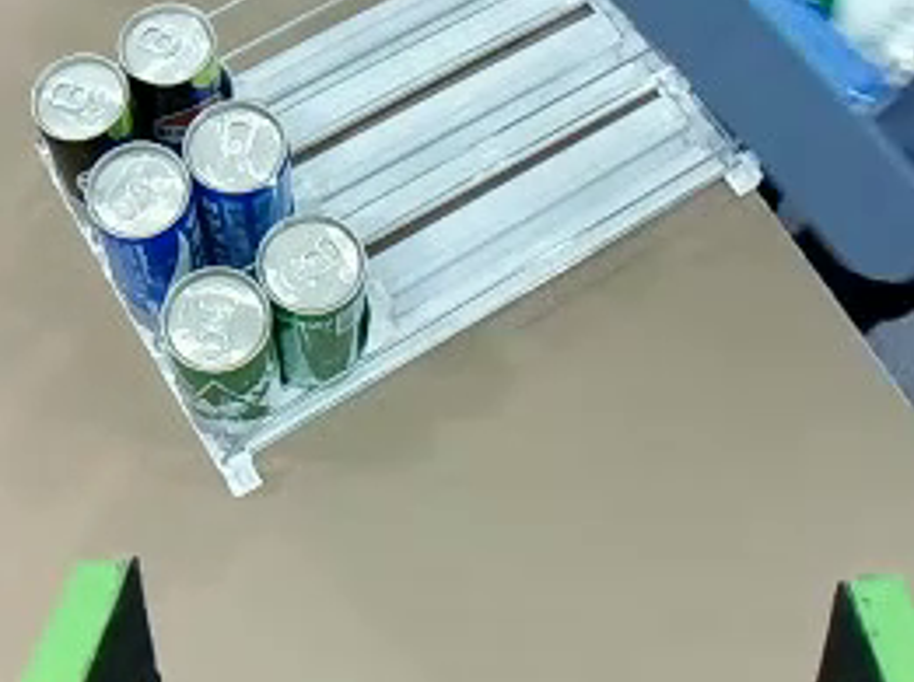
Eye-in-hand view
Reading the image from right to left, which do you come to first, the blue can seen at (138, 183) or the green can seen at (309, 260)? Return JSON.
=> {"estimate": "the green can"}
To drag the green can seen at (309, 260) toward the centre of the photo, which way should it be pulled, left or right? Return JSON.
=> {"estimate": "right"}
